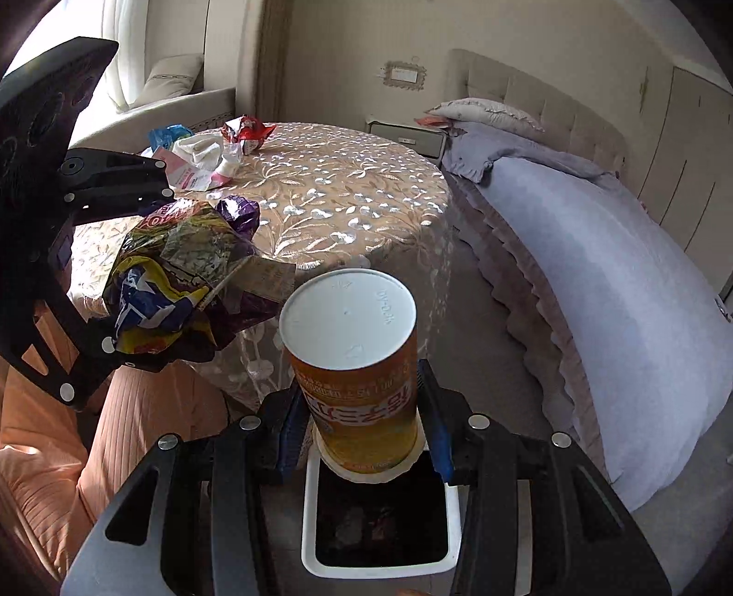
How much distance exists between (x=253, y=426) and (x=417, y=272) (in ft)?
0.872

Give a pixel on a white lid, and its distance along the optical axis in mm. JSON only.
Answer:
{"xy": [357, 362], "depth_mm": 64}

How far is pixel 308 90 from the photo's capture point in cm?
150.5

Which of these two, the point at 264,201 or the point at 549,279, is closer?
the point at 264,201

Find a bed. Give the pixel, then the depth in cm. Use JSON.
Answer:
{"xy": [597, 255], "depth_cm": 55.0}

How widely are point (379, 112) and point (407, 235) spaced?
1829 mm

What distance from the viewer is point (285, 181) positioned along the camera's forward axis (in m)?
0.360

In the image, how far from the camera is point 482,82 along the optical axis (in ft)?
4.545

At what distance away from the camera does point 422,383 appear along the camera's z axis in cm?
9.6

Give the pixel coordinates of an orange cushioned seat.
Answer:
(65, 436)

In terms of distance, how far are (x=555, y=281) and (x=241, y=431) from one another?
0.848 meters

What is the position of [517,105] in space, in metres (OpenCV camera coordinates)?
(1.070, -1.368, 1.462)

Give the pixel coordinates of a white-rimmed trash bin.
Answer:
[380,570]

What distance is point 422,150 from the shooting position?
1.550 m

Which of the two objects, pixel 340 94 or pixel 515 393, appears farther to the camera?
pixel 340 94

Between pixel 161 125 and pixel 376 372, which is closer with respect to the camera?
pixel 376 372

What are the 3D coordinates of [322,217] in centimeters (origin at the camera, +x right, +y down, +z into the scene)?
(-4.6, -8.6, 29.2)

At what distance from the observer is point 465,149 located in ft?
4.109

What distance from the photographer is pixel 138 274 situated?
7.4 cm

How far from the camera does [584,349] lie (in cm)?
53.4

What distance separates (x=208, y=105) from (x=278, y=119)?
68.8cm
